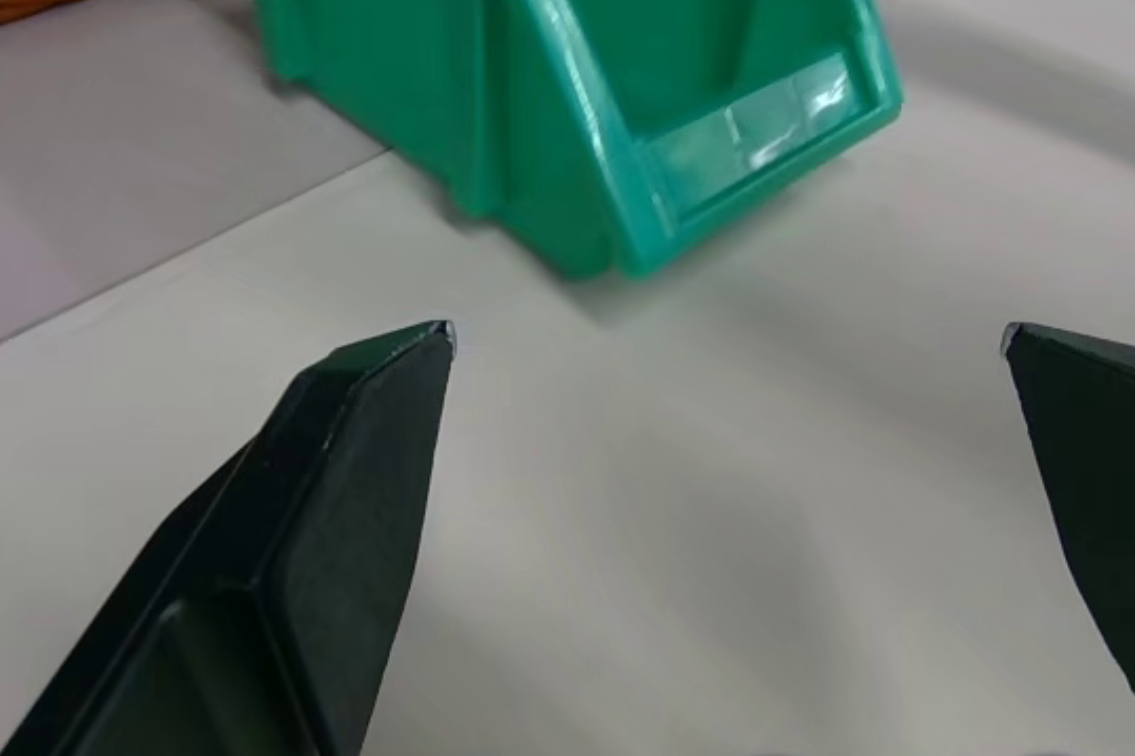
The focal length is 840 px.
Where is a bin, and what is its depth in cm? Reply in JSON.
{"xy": [542, 34], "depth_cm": 15.8}
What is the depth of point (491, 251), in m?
0.21
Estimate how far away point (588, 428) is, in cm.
17.5
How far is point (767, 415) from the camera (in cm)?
18.5
